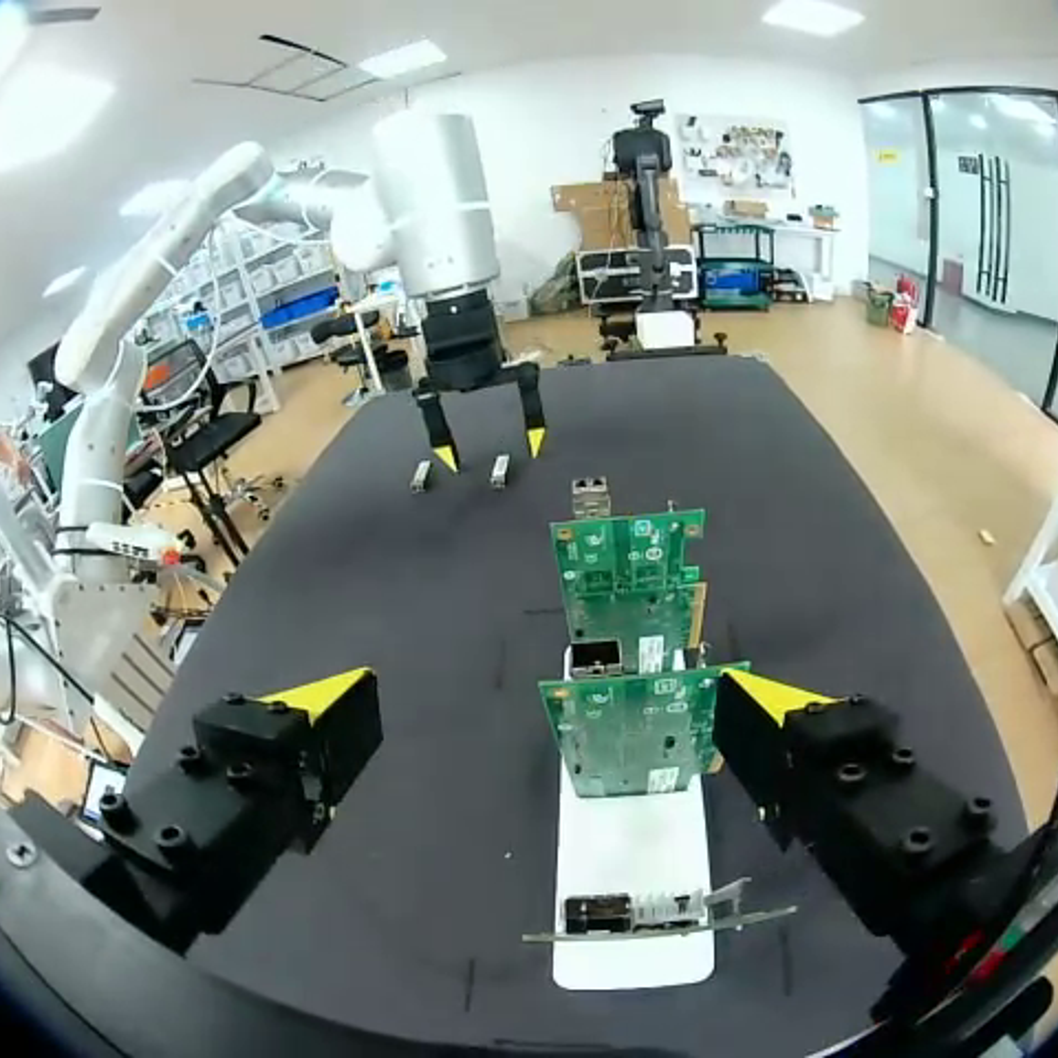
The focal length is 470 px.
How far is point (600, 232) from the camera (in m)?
2.909
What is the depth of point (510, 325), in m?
3.345
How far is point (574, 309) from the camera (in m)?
3.353
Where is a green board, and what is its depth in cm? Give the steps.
Location: (629, 585)
Edge pixels: (564, 600), (700, 588)
Size in the image = √((700 − 564)² + (600 − 588)²) = 137 px
Physical size ≈ 6.5 cm
Distance from the camera = focal length × physical size / size in the image = 470 × 6.5 / 137 = 22.3 cm
